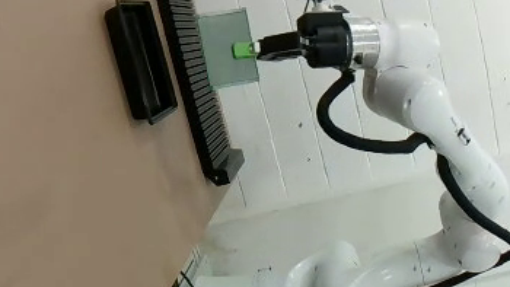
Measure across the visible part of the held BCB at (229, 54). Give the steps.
Physical size ≈ 11.9 cm
Edges: (221, 12), (235, 85)
Apparent size = √((235 − 221)² + (85 − 12)²) = 74 px
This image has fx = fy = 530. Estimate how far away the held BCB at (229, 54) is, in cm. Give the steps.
Depth = focal length × physical size / apparent size = 530 × 11.9 / 74 = 85.2 cm
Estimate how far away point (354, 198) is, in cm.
223.6
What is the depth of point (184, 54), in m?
0.967
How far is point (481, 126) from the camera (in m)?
2.192
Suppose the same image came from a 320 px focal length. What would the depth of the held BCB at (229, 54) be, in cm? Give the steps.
Depth = focal length × physical size / apparent size = 320 × 11.9 / 74 = 51.5 cm
